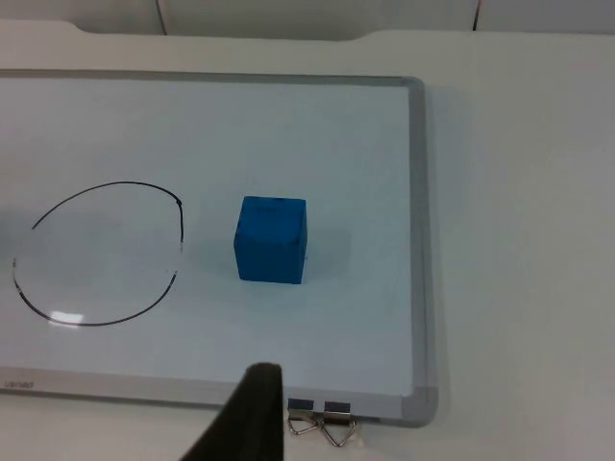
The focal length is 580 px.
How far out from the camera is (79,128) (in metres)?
0.614

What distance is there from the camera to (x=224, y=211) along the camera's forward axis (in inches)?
20.74

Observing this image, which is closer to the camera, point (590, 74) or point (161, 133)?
point (161, 133)

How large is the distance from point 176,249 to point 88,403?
144 millimetres

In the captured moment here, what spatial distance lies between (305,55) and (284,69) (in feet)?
0.119

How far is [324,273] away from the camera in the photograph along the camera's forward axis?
0.477 m

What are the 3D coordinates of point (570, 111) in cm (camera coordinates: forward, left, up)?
(60.1, -26.8, 13.8)

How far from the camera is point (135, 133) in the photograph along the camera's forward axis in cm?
60.5

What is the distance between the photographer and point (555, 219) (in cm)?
50.9

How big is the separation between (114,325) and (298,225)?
16.2cm

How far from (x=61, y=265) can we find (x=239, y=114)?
9.41 inches

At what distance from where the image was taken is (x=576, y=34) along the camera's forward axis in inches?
28.26

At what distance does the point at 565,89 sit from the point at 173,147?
41.4 cm

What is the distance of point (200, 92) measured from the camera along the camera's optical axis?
644mm

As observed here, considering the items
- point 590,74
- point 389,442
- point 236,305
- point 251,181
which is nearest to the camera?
point 389,442

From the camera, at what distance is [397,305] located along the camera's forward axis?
45.4cm

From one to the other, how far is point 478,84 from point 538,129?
3.59 inches

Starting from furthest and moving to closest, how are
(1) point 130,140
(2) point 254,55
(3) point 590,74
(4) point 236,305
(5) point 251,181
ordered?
(2) point 254,55, (3) point 590,74, (1) point 130,140, (5) point 251,181, (4) point 236,305

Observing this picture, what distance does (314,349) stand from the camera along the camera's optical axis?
1.418 feet

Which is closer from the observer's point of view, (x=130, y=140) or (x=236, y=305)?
(x=236, y=305)

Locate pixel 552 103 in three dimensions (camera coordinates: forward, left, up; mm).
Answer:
(612, -254, 149)

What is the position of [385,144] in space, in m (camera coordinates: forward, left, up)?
(0.577, -0.078, 0.101)
